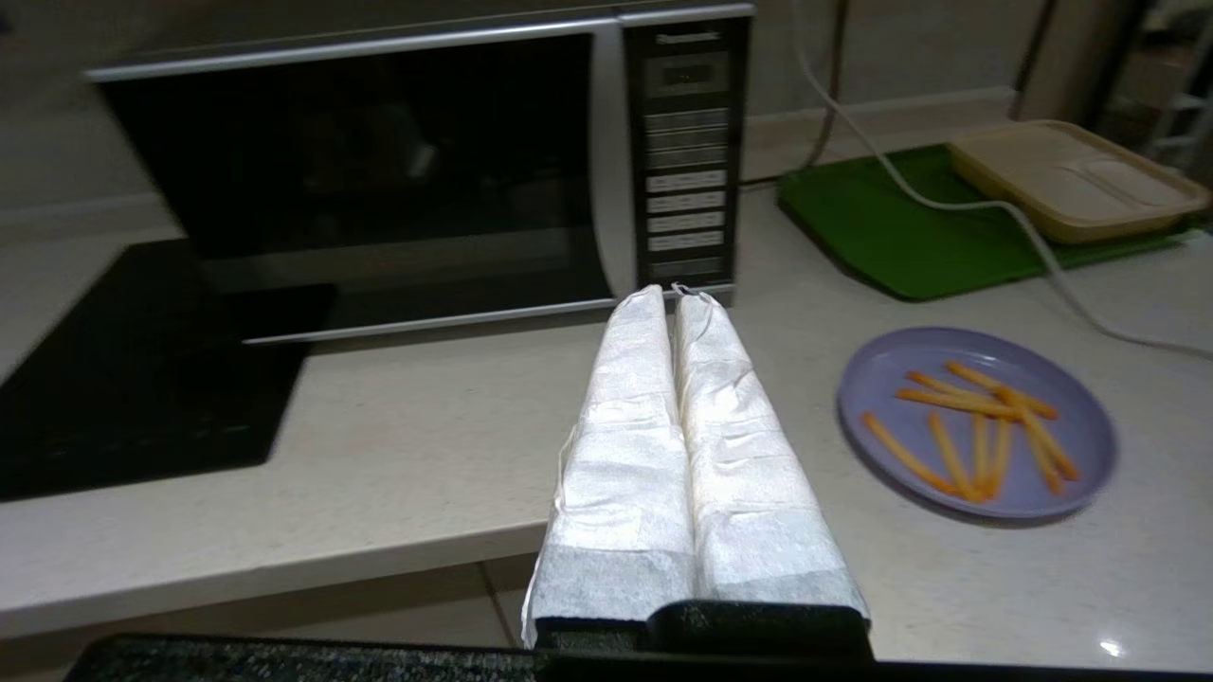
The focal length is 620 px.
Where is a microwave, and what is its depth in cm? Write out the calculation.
Location: (436, 162)
Opposite edges: (146, 171), (738, 171)
Size in pixels = 738 − 146 = 592 px
Real size ≈ 47.3 cm
Depth = focal length × real size / size in pixels = 620 × 47.3 / 592 = 49.5 cm
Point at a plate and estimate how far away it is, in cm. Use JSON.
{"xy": [912, 349], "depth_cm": 55.3}
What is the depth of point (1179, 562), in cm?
40.3
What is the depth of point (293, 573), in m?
0.443
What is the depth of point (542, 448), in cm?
50.5
